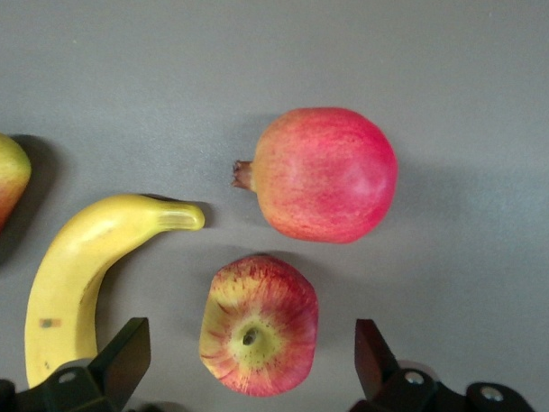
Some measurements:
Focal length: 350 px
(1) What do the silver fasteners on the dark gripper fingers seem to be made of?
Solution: They seem to be made of metal.
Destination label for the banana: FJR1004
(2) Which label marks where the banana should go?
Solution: FJR1004
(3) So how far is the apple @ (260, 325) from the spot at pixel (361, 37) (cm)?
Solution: 18.3 cm
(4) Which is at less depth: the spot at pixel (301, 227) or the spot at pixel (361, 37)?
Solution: The spot at pixel (301, 227)
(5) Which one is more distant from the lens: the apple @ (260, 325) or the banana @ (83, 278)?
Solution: The banana
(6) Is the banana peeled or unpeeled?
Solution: The banana is unpeeled.
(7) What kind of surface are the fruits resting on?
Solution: The fruits are resting on a plain grey surface.
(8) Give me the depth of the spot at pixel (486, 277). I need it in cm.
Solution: 22.9 cm
